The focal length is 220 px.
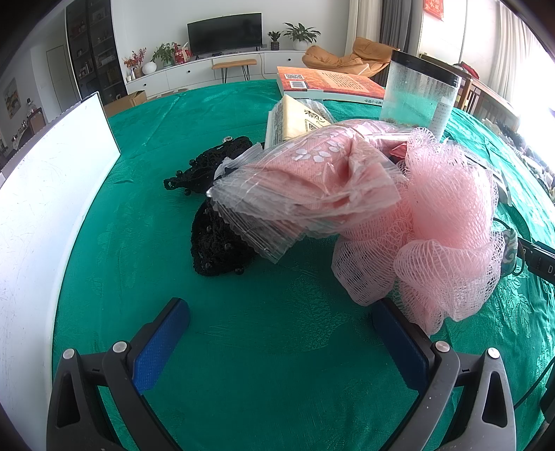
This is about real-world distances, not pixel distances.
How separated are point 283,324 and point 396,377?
0.070 metres

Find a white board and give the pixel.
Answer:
(41, 214)

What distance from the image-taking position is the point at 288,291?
0.115m

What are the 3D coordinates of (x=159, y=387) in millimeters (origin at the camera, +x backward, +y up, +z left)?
(-77, -84, 63)

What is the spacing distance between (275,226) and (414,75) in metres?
0.212

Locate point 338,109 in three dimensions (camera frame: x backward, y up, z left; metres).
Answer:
(-0.283, 0.176, -0.090)

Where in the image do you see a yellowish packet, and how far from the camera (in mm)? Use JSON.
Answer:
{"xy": [298, 119], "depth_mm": 130}

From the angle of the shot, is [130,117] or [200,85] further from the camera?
[200,85]

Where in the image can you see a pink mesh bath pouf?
[449,221]

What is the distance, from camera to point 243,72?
202.9 cm

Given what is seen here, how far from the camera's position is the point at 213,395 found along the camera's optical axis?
3.06 inches

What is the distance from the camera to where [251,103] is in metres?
0.299

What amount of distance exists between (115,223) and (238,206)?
0.151 meters

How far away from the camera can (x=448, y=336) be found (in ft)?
0.290

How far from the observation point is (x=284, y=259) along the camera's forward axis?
127 mm

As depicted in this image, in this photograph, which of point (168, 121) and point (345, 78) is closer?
point (168, 121)

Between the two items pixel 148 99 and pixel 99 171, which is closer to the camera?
pixel 99 171

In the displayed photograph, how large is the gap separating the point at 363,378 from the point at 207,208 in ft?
0.413

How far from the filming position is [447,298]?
0.058 meters

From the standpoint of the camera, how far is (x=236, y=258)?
11.0 cm
